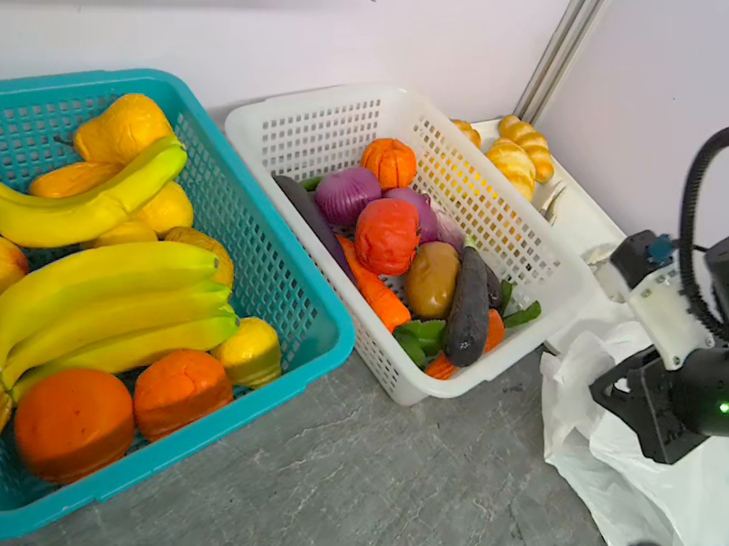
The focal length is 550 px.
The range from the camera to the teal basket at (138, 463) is 13.6 in.
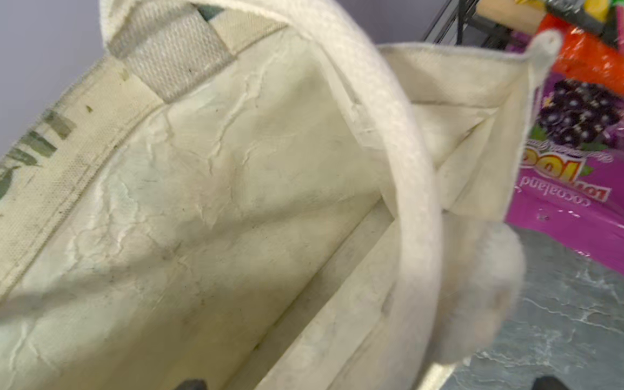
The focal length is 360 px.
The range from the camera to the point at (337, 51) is 3.9 in.
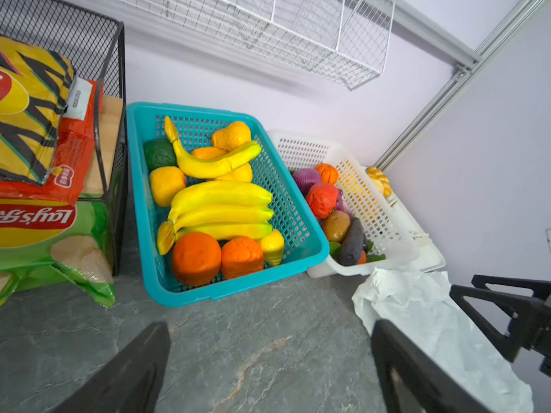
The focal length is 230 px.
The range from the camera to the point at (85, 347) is 10.4 in.
